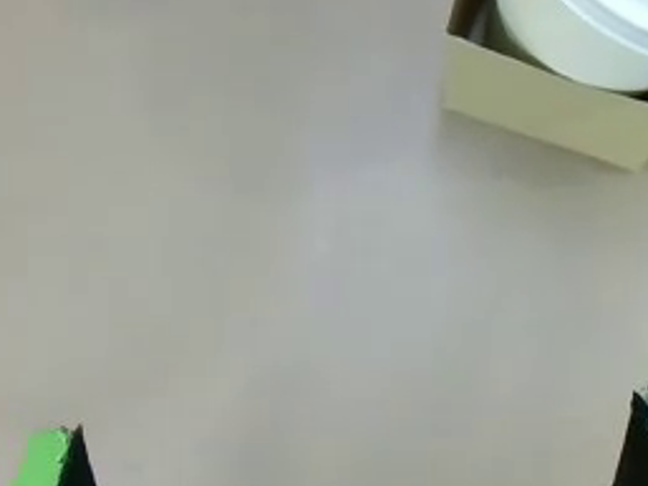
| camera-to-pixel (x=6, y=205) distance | 0.384 metres. |
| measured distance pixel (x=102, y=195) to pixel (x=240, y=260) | 0.067 metres. |
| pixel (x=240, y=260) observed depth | 0.369 metres. |
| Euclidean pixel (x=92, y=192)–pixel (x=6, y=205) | 0.041 metres. |
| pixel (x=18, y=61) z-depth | 0.390 metres. |
